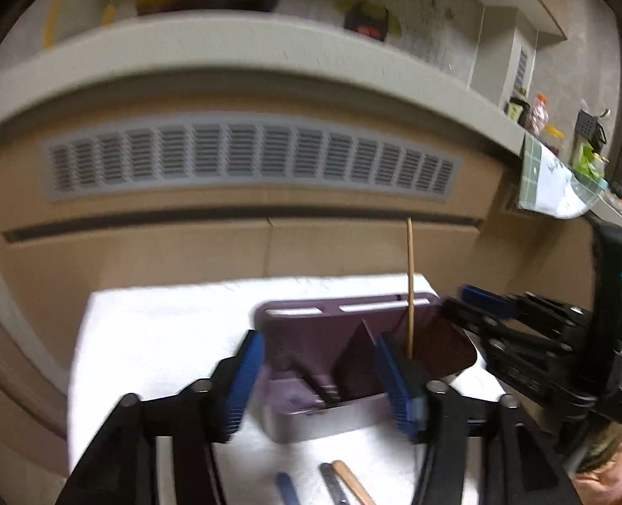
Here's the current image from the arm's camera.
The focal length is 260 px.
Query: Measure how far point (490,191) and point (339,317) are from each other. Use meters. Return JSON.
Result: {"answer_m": 0.428}
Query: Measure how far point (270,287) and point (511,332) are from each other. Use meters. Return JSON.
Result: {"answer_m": 0.306}
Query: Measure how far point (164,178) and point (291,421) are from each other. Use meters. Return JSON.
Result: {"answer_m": 0.265}
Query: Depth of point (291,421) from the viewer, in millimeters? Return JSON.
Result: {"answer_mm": 147}
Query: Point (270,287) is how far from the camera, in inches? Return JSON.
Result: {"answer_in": 14.4}
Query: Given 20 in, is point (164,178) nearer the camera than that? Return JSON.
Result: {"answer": true}
